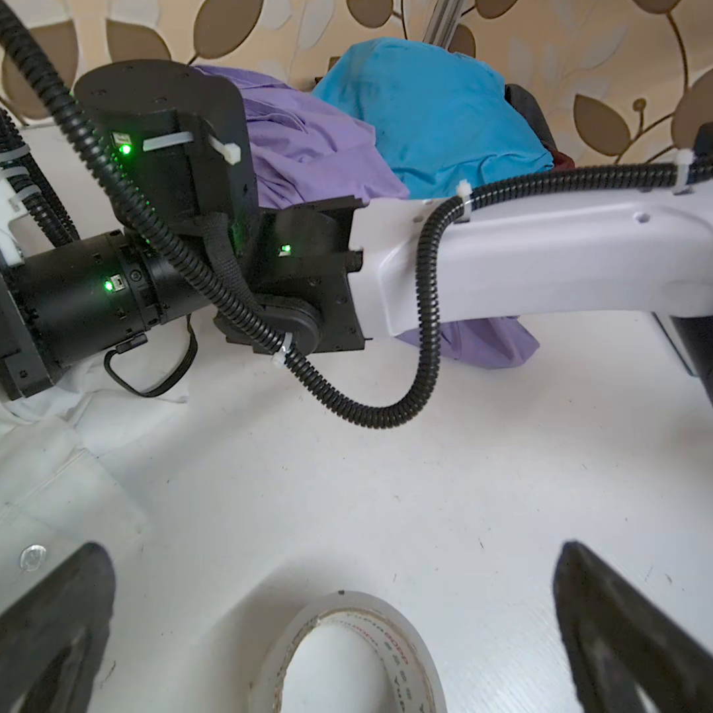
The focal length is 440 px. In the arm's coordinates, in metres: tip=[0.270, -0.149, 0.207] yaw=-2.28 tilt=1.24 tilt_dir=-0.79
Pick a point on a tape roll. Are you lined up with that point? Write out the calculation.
Tape roll: pixel (357, 612)
Spot straight below the gripper: (240, 688)
Gap right in the picture ≈ 0.052 m
Gap up in the picture ≈ 0.026 m
Picture right, in the arm's axes = (cos(yaw), sin(yaw)) = (cos(-2.28), sin(-2.28)) = (-0.651, -0.759)
Picture up, in the arm's axes = (-sin(yaw), cos(yaw)) = (0.759, -0.651)
Move = gap right × picture right + gap up × picture up = 0.052 × (-0.651, -0.759) + 0.026 × (0.759, -0.651) = (-0.014, -0.056) m
Goal = tip + move = (0.270, -0.149) + (-0.014, -0.056) = (0.256, -0.205) m
Distance to move = √((-0.014)² + (-0.056)²) = 0.058 m
Lined up (within 0.02 m)? 0.058 ≥ 0.02, so no
